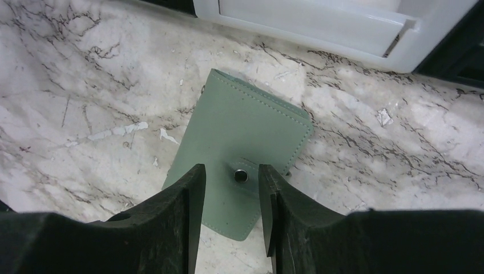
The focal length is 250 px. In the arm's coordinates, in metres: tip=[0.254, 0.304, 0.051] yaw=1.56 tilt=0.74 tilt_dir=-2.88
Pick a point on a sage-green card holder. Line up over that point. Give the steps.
Sage-green card holder: pixel (249, 131)
Spot straight below the gripper: (240, 160)
Gap right in the image ≈ 0.006 m
Gap up in the image ≈ 0.020 m
Image right, in the arm's axes = (cos(yaw), sin(yaw)) = (cos(1.56), sin(1.56)) = (0.011, 1.000)
Image up, in the arm's axes = (-sin(yaw), cos(yaw)) = (-1.000, 0.011)
Move = gap right * image right + gap up * image up = 0.006 * (0.011, 1.000) + 0.020 * (-1.000, 0.011) = (-0.020, 0.006) m
New position = tip + move = (0.254, 0.304) + (-0.020, 0.006) = (0.234, 0.310) m
Distance to move = sqrt((-0.020)^2 + 0.006^2) = 0.021 m
Lined up to begin with (within 0.02 m)? 0.021 >= 0.02, so no
